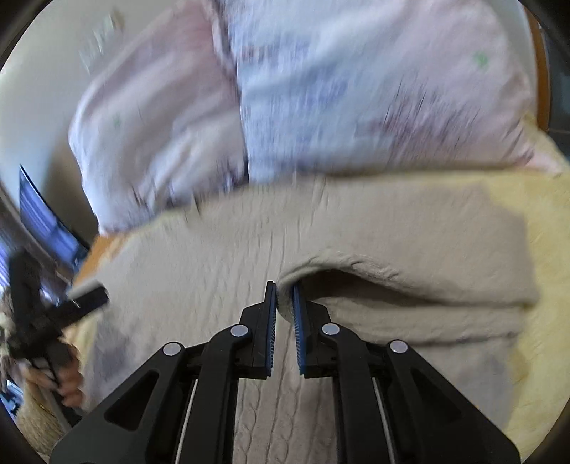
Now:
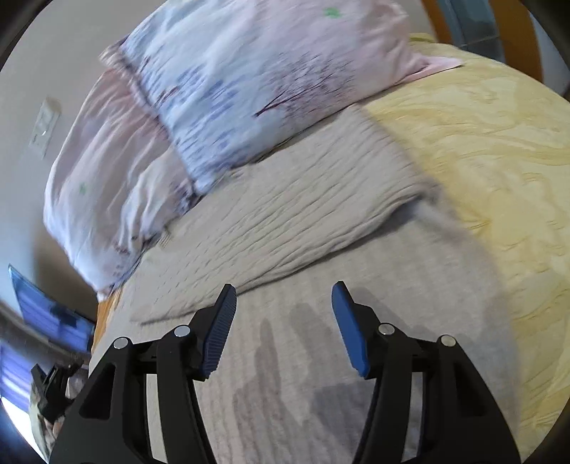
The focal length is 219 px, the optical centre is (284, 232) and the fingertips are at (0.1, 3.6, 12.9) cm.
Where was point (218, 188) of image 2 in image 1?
[275, 185]
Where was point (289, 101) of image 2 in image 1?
[401, 131]
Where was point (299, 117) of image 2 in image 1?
[399, 155]
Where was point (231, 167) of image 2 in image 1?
[300, 170]
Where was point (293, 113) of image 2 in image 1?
[397, 148]
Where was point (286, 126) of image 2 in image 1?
[383, 158]
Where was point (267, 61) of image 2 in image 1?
[396, 75]
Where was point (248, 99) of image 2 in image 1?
[355, 106]
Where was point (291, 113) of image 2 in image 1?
[395, 146]
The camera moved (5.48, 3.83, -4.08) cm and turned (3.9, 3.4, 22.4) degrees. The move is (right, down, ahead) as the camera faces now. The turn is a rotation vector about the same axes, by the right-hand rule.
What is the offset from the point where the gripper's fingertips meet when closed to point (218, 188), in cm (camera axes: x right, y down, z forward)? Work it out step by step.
Same point in image 1: (275, 185)
Lens distortion: too large to triangulate
Depth by eye: about 31.6 cm
Right of the camera: about -10.0 cm
Down from the camera: about -6.5 cm
From the fingertips = (right, down, depth) - fingertips = (-10.0, -6.5, 31.6) - (0.1, 3.6, 12.9) = (-10.1, -10.1, 18.7) cm
Between the fingers? no
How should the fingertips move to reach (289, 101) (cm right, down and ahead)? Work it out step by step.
Same point in image 1: (401, 131)
Lens distortion: too large to triangulate
Depth by eye: about 23.4 cm
Right of the camera: about 0.6 cm
Down from the camera: about -16.0 cm
From the fingertips = (right, down, depth) - fingertips = (0.6, -16.0, 23.4) - (0.1, 3.6, 12.9) = (0.5, -19.6, 10.5) cm
Between the fingers? no
